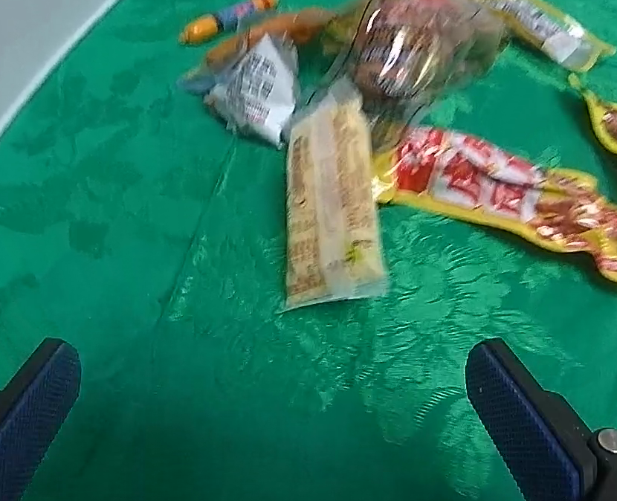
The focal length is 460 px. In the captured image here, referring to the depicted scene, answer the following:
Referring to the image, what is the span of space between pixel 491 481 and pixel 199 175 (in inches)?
7.22

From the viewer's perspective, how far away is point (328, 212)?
0.562ft

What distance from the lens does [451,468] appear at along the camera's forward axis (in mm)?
136

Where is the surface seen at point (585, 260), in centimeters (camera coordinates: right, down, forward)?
(13.2, 0.7, 18.9)

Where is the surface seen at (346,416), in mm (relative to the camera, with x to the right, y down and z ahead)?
(13, 56, 148)

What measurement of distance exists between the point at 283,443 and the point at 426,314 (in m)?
0.073

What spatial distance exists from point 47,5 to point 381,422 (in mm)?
337

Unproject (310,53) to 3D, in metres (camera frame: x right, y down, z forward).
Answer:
(0.003, -0.117, 0.257)

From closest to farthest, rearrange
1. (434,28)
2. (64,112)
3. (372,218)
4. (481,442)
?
(481,442)
(372,218)
(434,28)
(64,112)

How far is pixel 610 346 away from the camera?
0.162m

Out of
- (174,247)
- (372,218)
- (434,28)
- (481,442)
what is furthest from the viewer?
(434,28)

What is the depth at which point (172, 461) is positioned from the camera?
13.5cm

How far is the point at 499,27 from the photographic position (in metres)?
0.252

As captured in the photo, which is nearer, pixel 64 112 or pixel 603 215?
pixel 603 215

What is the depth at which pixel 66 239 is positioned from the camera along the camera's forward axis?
0.189 metres

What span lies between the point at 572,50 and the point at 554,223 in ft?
0.691

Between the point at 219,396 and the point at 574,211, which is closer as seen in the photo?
the point at 219,396

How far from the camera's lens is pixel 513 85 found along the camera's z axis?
281 millimetres

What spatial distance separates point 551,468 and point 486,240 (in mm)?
138

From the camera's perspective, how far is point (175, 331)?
165 millimetres

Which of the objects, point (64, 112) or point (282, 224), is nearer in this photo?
point (282, 224)

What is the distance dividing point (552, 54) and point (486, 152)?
0.572 ft

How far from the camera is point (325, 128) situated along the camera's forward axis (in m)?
0.193
